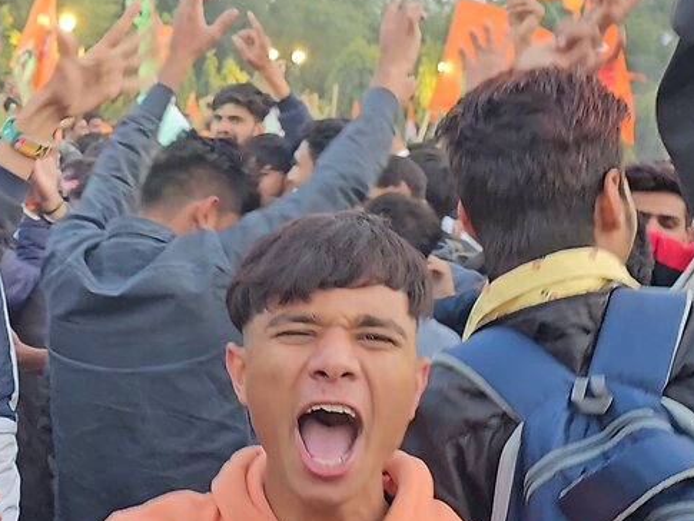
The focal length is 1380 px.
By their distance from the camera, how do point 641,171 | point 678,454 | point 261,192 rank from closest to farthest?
point 678,454 → point 641,171 → point 261,192

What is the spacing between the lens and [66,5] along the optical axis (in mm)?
39986

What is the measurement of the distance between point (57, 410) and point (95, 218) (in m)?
0.49

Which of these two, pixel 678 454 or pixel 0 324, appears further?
pixel 0 324

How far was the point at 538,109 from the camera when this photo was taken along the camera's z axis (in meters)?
2.49

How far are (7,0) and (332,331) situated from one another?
128 ft

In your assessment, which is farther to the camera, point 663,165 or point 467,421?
point 663,165

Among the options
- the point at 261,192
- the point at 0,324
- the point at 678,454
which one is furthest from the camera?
the point at 261,192

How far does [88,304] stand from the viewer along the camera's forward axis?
3227mm

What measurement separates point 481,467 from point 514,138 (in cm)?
61

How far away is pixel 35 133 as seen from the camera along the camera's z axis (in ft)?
9.83

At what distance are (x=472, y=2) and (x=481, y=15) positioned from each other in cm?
21

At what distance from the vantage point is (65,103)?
312cm

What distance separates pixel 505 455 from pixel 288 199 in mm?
1391

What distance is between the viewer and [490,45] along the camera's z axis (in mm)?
5276

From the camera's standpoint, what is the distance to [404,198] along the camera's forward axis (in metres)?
4.60

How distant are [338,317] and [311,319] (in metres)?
0.05

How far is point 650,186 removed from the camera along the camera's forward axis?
457 cm

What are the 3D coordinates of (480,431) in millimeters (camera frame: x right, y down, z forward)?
(202, 263, 2191)

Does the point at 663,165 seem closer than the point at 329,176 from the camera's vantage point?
No

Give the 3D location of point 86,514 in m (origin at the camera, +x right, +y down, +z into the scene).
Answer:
(-0.65, 0.63, 3.41)

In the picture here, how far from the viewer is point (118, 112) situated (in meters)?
28.1

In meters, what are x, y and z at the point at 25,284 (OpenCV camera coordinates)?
(-0.98, 0.07, 4.16)
